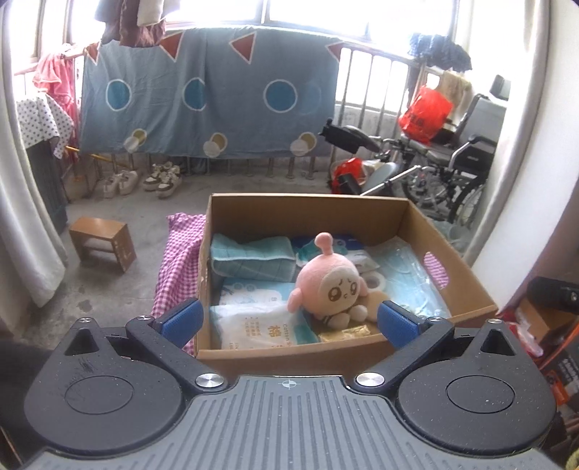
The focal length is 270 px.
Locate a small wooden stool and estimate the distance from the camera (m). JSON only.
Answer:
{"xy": [101, 228], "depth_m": 0.901}

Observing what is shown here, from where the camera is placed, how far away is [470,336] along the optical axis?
73 millimetres

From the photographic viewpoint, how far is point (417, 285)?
409 mm

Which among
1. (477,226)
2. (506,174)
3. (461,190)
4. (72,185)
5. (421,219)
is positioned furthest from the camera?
(72,185)

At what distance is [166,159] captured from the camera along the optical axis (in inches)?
63.04

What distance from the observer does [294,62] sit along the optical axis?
1.339 metres

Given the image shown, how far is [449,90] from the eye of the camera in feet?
4.886

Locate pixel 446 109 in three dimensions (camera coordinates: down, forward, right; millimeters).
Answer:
(-678, 1144, 818)

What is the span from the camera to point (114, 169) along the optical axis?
5.082 ft

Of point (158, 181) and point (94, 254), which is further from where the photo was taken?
point (158, 181)

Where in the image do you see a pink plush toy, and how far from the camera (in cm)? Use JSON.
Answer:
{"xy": [335, 280], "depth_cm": 33.3}

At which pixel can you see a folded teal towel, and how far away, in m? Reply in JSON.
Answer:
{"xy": [251, 256], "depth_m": 0.383}

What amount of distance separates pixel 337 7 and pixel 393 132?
3.180 feet

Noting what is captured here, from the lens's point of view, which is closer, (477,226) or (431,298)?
(431,298)

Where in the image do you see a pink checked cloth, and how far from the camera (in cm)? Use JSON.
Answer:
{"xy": [178, 260], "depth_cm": 38.2}

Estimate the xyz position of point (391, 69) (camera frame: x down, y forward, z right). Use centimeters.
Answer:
(-109.7, 143.2, 65.6)

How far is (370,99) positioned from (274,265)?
1.607 meters

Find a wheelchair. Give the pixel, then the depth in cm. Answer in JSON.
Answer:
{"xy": [448, 158], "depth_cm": 107.5}

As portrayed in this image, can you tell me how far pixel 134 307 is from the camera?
0.847 metres

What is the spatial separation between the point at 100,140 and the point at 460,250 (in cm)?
220.7

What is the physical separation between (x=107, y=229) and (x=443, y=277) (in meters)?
1.102

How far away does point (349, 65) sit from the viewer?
140.9cm

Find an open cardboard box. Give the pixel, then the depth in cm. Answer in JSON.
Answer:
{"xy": [311, 209], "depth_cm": 44.3}
